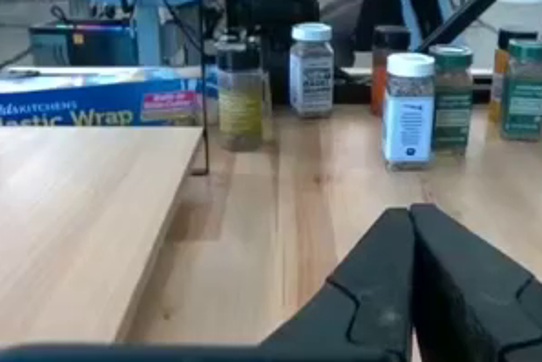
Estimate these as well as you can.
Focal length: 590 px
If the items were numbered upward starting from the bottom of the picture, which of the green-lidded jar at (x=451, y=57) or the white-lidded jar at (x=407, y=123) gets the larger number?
the green-lidded jar
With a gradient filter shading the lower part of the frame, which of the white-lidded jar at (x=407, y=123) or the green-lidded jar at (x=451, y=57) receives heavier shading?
the white-lidded jar
